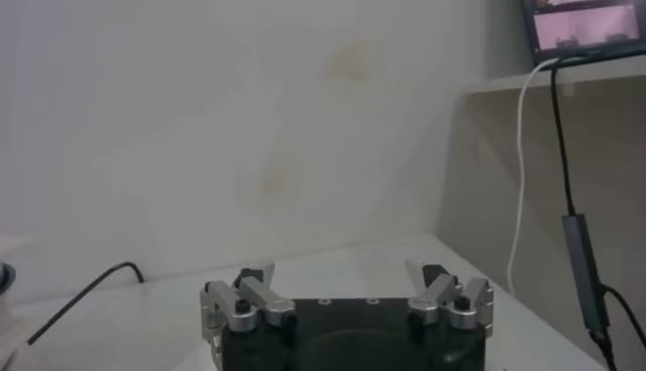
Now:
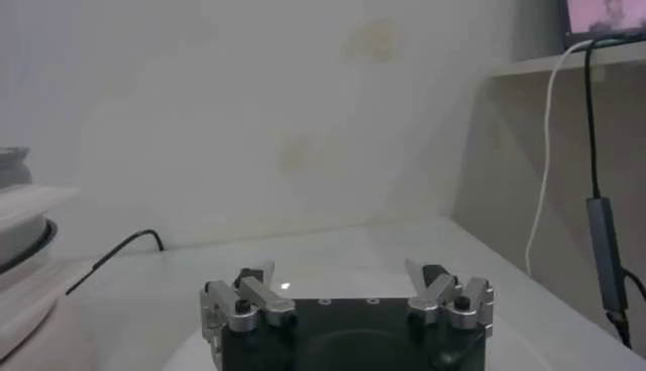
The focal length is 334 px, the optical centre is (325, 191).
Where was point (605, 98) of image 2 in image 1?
[577, 111]
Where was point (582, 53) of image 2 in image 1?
[548, 72]
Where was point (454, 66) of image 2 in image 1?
[429, 85]
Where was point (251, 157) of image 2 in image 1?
[230, 184]
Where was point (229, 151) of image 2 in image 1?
[207, 178]
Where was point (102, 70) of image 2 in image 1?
[74, 102]
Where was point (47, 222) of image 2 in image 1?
[5, 268]
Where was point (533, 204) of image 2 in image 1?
[516, 217]
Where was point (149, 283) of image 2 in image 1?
[126, 320]
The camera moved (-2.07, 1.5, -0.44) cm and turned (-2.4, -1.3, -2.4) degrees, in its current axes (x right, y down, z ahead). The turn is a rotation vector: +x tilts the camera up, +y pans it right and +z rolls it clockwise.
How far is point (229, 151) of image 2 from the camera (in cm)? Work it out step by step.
Match in image 1: (207, 178)
Lens distortion: small
Without the rotation = (207, 178) rotated by (2.4, 1.3, 2.4) degrees = (216, 159)
Shift in x = 216 − 229 = -13 px
Pixels from centre = 216 − 325 = -109 px
Depth = (focal length × move right − pixels from centre × move ahead) / shift = (334 × (-2.07) − (-109) × (-0.44)) / (-13) = (-691.38 − 47.96) / (-13) = -739.34 / (-13) = 56.9 cm
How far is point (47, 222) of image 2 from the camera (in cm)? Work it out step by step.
Match in image 1: (5, 268)
Lens distortion: small
Without the rotation = (5, 268) rotated by (2.4, 1.3, 2.4) degrees = (19, 239)
Shift in x = 19 − 47 = -28 px
Pixels from centre = 19 − 325 = -306 px
Depth = (focal length × move right − pixels from centre × move ahead) / shift = (334 × (-2.07) − (-306) × (-0.44)) / (-28) = (-691.38 − 134.64) / (-28) = -826.02 / (-28) = 29.5 cm
